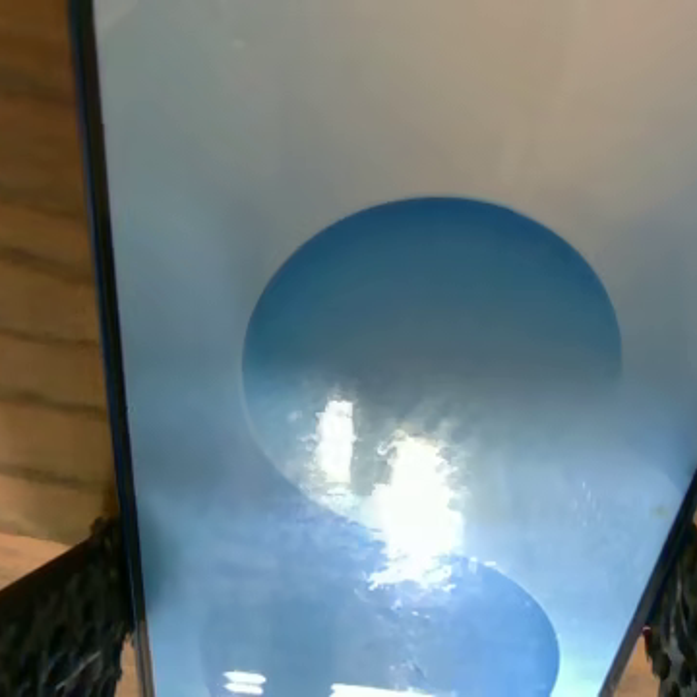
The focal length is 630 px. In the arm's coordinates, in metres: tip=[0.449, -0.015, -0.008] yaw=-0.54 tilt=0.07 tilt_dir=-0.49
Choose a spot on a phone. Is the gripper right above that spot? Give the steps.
Phone: pixel (455, 206)
Spot straight below the gripper: (388, 571)
Offset right in the picture ≈ 0.007 m
Offset up in the picture ≈ 0.057 m
Picture right, in the arm's axes = (cos(yaw), sin(yaw)) = (cos(-0.54), sin(-0.54)) = (0.858, -0.514)
Picture up, in the arm's axes = (-sin(yaw), cos(yaw)) = (0.514, 0.858)
Move = offset right × picture right + offset up × picture up = 0.007 × (0.858, -0.514) + 0.057 × (0.514, 0.858) = (0.035, 0.045) m
New position = tip + move = (0.449, -0.015) + (0.035, 0.045) = (0.484, 0.030) m
Length of the move = √(0.035² + 0.045²) = 0.057 m
Lined up (within 0.02 m)? 0.057 ≥ 0.02, so no
